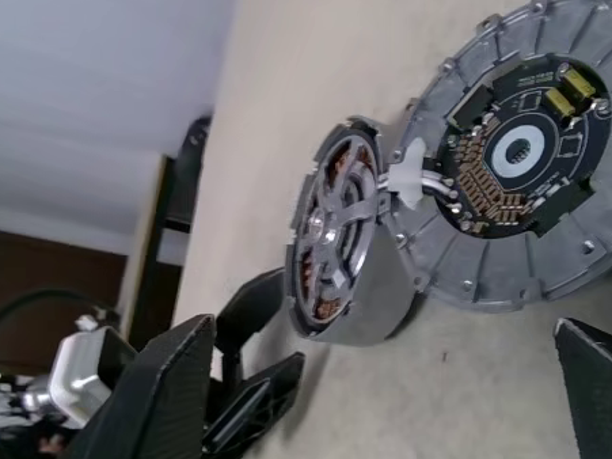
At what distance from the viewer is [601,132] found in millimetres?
124

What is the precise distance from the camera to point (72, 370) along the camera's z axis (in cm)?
27.0

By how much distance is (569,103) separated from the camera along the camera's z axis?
0.436 feet

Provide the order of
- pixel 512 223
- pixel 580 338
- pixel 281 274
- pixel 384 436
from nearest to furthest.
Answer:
pixel 580 338
pixel 512 223
pixel 384 436
pixel 281 274

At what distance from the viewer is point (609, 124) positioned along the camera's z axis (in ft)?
0.402

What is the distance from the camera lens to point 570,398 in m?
0.094

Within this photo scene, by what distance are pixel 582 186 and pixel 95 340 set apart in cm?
24.6

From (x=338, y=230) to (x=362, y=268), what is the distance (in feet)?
0.097

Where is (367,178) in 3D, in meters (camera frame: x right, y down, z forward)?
(0.023, -0.019, 0.198)

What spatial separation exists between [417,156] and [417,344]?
7.0cm

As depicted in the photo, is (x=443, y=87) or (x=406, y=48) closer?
(x=443, y=87)

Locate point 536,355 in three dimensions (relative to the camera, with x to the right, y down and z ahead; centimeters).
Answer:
(6.1, 3.3, 13.7)

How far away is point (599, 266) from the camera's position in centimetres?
11.4

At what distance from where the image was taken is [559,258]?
12.1 cm

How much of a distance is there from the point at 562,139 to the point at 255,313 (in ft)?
0.708

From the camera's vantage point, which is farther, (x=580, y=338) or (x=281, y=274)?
(x=281, y=274)

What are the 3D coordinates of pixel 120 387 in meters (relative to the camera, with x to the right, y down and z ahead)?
(-0.027, 0.023, 0.077)

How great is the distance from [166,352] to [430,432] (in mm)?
120

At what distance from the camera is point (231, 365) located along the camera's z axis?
1.030 feet

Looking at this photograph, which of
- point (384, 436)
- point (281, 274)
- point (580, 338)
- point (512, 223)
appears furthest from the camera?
point (281, 274)

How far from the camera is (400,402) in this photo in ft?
0.642

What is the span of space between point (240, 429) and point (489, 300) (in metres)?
0.154
